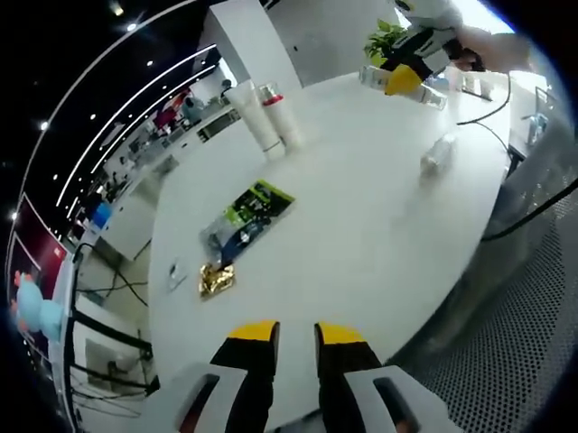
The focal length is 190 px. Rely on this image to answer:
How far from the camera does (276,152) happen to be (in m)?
0.38

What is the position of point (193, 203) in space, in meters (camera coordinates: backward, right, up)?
(-0.428, -0.264, 0.081)

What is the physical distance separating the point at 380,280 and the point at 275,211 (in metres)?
0.17

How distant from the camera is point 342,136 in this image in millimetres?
360

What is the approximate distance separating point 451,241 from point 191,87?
570.9 centimetres

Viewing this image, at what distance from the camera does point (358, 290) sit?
6.81 inches

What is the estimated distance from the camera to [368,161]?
0.927ft

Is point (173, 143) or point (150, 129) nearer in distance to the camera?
point (173, 143)

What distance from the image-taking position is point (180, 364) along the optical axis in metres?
0.18

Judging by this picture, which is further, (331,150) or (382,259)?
(331,150)

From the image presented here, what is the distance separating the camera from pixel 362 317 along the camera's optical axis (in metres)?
0.16

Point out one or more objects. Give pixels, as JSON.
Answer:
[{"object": "clear bottle", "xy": [437, 153]}]

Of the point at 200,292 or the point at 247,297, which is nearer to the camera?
the point at 247,297

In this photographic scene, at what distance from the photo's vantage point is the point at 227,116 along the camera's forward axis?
2506mm

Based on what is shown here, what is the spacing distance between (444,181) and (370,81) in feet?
0.55

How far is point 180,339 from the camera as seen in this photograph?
20.6 centimetres

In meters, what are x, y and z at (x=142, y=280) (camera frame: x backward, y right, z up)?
(-1.741, -1.935, -0.556)

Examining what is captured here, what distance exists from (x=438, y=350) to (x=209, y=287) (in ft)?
0.92
